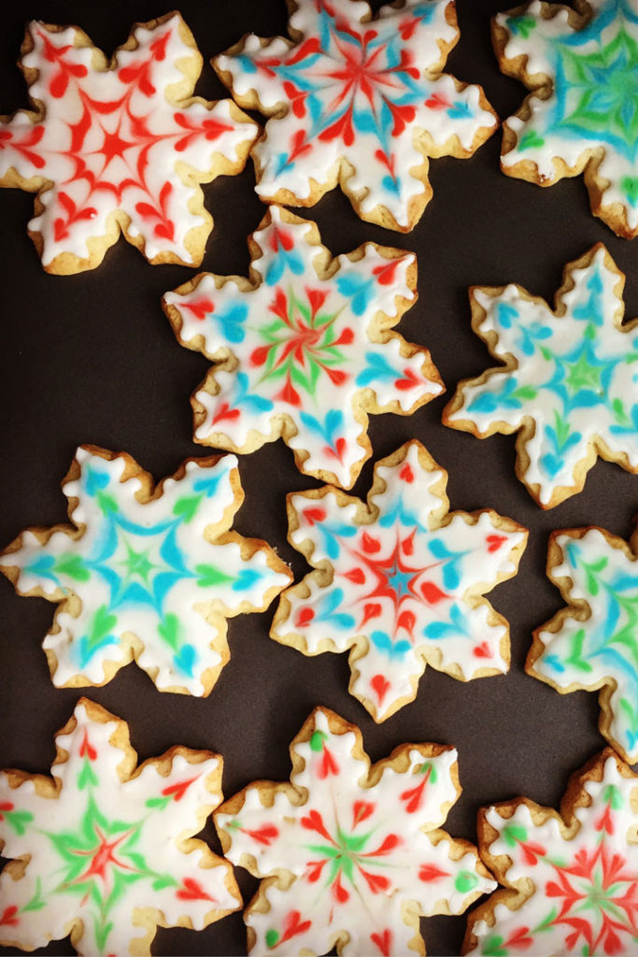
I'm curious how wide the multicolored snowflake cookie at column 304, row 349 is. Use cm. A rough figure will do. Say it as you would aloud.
eight centimetres
